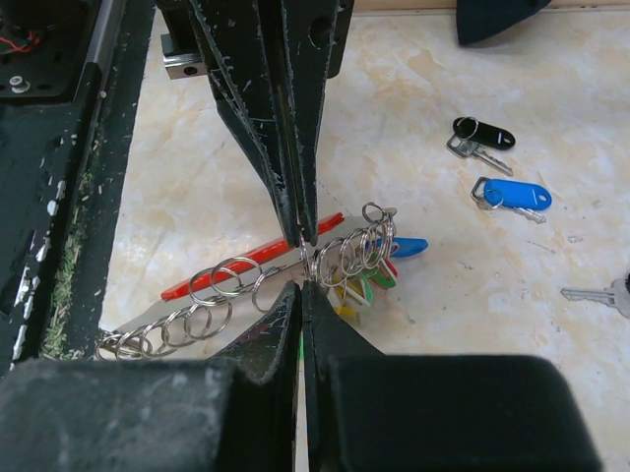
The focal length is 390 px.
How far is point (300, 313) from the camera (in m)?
0.114
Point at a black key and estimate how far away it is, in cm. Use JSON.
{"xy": [469, 128], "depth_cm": 29.5}
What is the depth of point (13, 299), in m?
0.233
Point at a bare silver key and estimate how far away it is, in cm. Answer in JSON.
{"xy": [465, 147], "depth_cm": 29.3}
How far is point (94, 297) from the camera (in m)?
0.253
